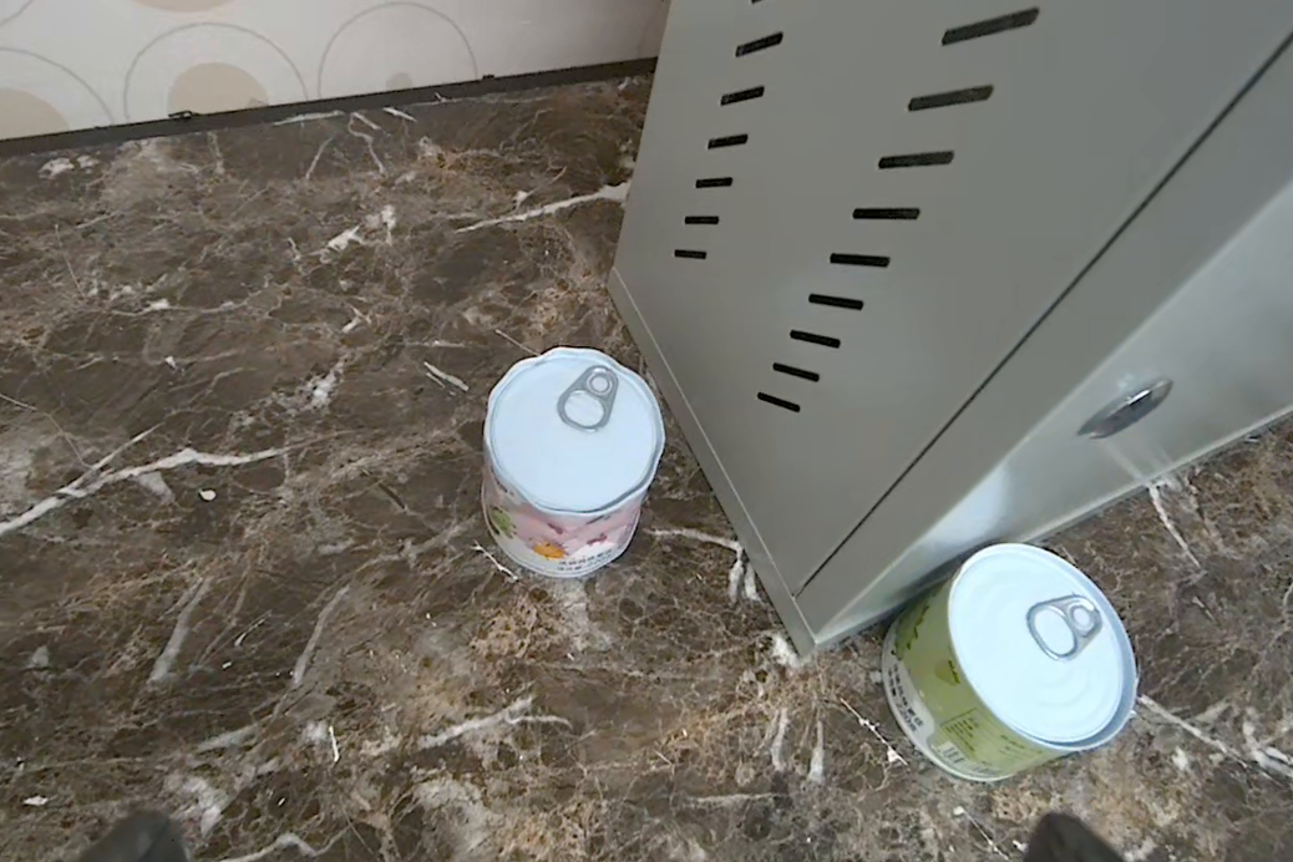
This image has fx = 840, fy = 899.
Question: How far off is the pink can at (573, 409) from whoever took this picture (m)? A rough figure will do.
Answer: Its depth is about 0.35 m.

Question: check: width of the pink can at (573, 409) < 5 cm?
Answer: No

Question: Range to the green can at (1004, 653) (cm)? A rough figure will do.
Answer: 32 cm, roughly.

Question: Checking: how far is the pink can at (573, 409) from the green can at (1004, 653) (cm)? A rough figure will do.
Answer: That's roughly 19 cm.

